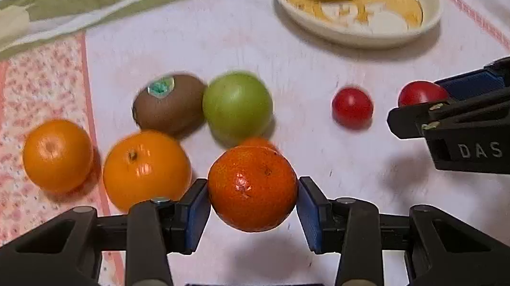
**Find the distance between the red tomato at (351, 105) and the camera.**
27.2 centimetres.

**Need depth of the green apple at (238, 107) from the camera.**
25.1 centimetres.

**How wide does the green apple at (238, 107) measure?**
5.0 centimetres.

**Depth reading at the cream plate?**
37.5 centimetres.

